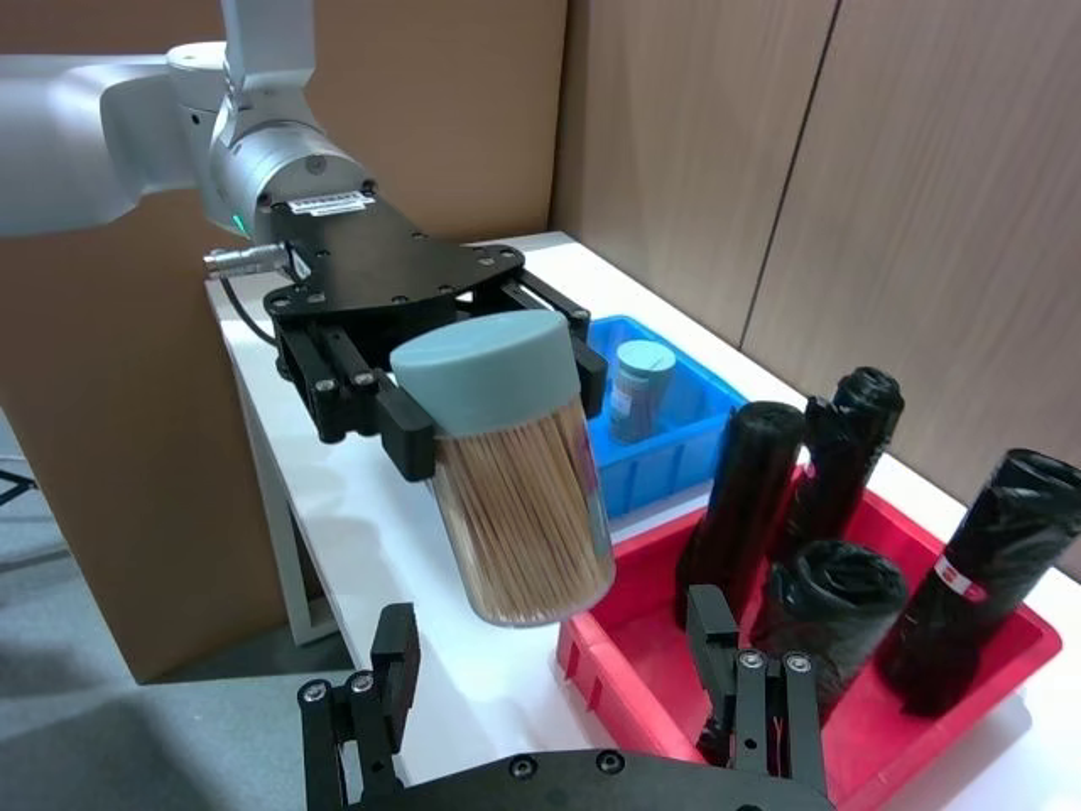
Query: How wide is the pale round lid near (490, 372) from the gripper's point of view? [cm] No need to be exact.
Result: 4 centimeters, roughly.
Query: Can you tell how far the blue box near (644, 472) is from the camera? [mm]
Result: I'd estimate 501 millimeters.
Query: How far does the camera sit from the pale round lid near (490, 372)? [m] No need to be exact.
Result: It's roughly 0.16 meters from the lens.
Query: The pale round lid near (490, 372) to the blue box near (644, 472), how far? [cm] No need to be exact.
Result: Straight line: 36 centimeters.
